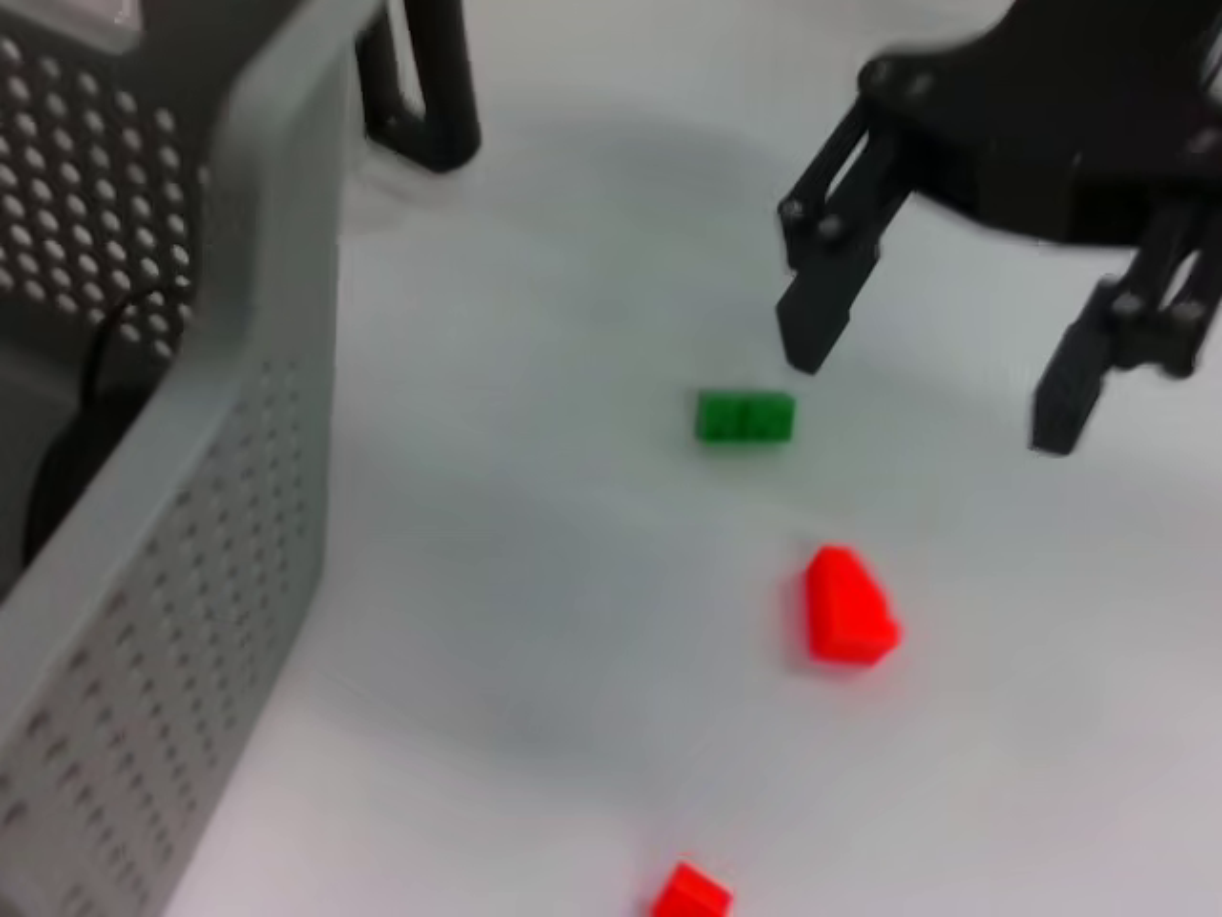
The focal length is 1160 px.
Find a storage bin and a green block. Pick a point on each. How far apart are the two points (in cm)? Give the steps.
Storage bin: at (172, 497), depth ≈ 16.4 cm
Green block: at (743, 415), depth ≈ 38.3 cm
Difference across the image ≈ 10.9 cm
Depth difference = 38.3 - 16.4 = 21.9 cm
Total distance = √(difference across the image² + depth difference²) = √(10.9² + 21.9²) = 24.5 cm
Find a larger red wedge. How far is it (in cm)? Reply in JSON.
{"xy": [846, 604], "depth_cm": 34.0}
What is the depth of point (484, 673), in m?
0.324
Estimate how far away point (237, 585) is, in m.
0.235
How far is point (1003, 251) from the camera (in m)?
0.468
